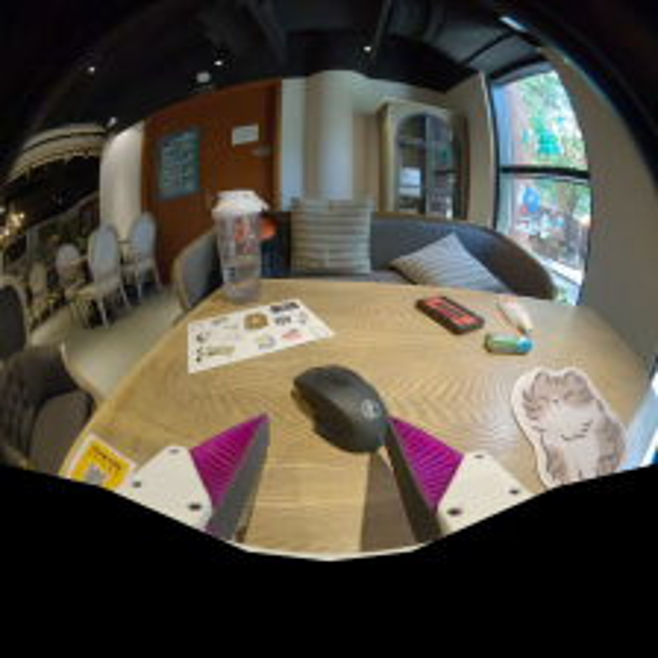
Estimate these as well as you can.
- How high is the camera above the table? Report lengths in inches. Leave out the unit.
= 8.0
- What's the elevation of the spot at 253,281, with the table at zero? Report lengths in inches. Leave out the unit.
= 1.7
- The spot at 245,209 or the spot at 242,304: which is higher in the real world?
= spot at 245,209
